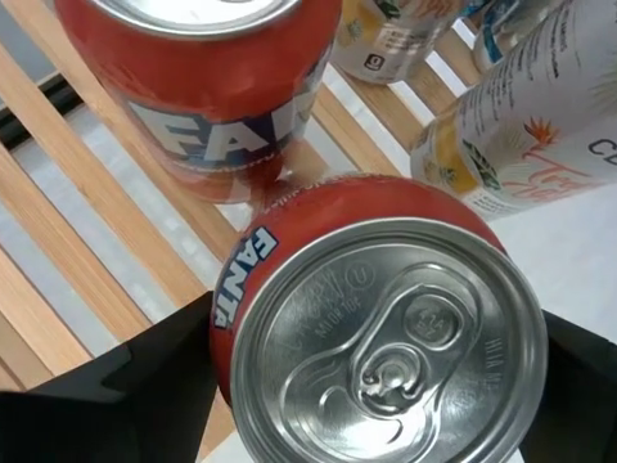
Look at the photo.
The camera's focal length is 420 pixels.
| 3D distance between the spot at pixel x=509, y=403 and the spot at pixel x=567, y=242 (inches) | 16.2 |
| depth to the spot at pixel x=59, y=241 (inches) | 7.1 |
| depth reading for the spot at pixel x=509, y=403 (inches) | 2.9 |
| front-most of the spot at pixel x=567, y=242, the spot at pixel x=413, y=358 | spot at pixel x=413, y=358 |
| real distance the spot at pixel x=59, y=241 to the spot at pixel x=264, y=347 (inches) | 5.9 |
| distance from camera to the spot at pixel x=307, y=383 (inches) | 2.9 |
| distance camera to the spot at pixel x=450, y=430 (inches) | 2.9 |
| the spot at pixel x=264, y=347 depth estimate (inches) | 2.8 |
